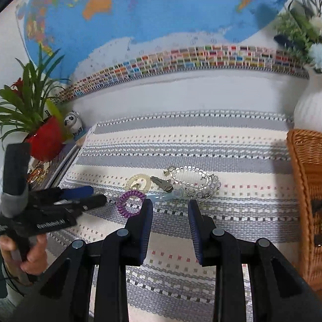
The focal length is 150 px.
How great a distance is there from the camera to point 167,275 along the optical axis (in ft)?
0.542

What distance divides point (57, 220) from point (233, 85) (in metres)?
0.412

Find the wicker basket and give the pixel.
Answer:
[302, 173]

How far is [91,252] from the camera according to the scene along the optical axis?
66 millimetres

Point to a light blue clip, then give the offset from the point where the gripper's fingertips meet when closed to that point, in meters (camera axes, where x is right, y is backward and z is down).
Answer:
(162, 197), offset (-0.007, -0.127, 0.022)

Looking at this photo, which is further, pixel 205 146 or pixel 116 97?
pixel 116 97

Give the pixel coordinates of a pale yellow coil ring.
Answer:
[136,179]

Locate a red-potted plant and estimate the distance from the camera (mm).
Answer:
(44,141), 362 mm

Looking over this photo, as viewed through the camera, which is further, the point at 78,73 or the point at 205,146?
the point at 78,73

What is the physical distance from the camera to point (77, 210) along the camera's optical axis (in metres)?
0.162

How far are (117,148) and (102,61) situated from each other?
25.2cm

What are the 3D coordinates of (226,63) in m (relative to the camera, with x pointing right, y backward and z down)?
(0.140, -0.264, -0.220)

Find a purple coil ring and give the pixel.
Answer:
(131, 202)

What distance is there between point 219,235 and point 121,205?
0.698 feet

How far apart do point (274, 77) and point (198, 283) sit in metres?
0.424

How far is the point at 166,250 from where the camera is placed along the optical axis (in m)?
0.191

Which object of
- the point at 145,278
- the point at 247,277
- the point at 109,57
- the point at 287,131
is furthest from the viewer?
the point at 109,57

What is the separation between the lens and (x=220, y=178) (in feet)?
0.809

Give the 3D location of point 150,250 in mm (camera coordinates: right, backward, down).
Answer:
(-17, -196, 132)

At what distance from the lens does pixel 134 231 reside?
0.270 ft

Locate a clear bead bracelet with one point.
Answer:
(195, 182)

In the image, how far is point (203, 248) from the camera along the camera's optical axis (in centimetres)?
6.7

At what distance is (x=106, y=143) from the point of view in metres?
0.417
